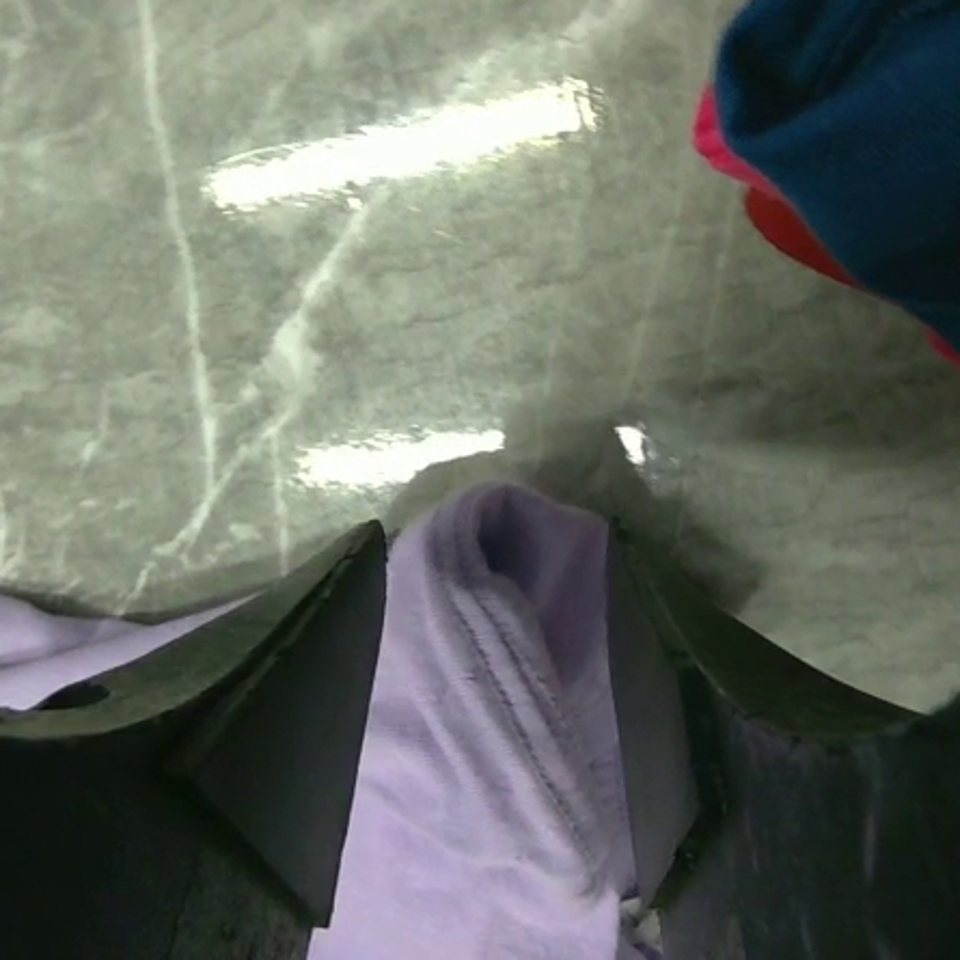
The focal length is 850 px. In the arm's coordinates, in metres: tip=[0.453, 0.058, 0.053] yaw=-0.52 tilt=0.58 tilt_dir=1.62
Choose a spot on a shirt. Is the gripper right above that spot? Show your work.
Shirt: at (486, 790)
Spot straight below the gripper: (535, 487)
Offset right in the picture: about -0.008 m
Offset up in the picture: about -0.071 m
Picture right, in the arm's axes = (cos(yaw), sin(yaw)) = (cos(-0.52), sin(-0.52)) = (0.868, -0.497)
Picture up, in the arm's axes = (-sin(yaw), cos(yaw)) = (0.497, 0.868)
Move = offset right * picture right + offset up * picture up = -0.008 * (0.868, -0.497) + (-0.071) * (0.497, 0.868) = (-0.042, -0.058) m
New position = tip + move = (0.453, 0.058) + (-0.042, -0.058) = (0.411, 0.000) m
Distance to move = sqrt((-0.042)^2 + (-0.058)^2) = 0.072 m
Lined up (within 0.02 m)? 0.072 >= 0.02, so no
